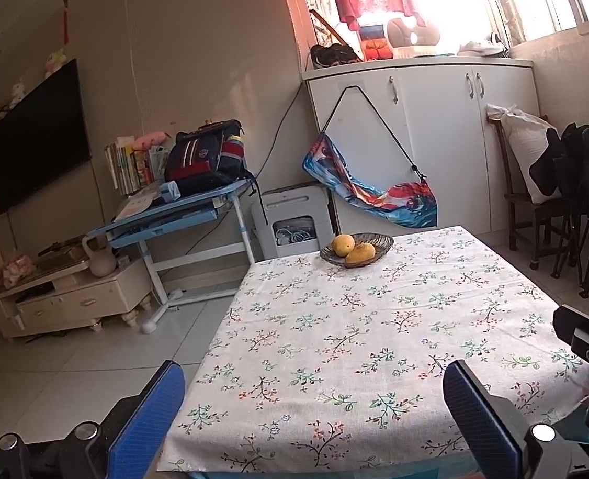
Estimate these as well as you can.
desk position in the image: (366, 331)
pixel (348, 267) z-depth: 0.61 meters
